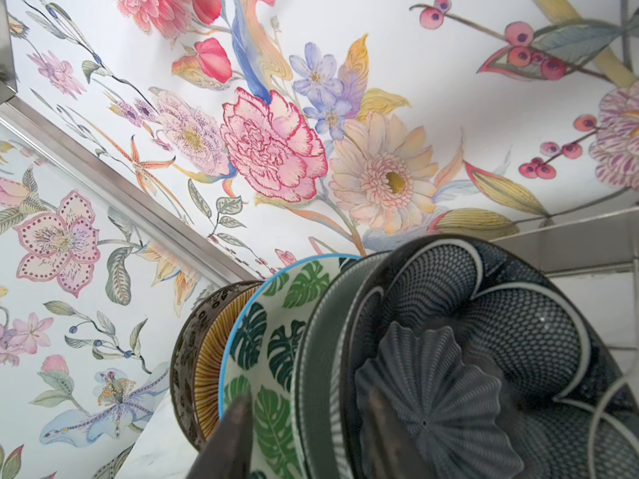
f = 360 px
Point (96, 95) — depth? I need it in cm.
It's 44.0 cm away.

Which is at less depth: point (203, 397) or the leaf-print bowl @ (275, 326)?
The leaf-print bowl @ (275, 326), it seems.

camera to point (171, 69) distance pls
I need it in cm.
About 33.2 cm from the camera.

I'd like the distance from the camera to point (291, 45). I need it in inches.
About 9.9 in.

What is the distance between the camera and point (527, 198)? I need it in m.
Roughly 0.258 m.

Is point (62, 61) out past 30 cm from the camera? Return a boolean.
true

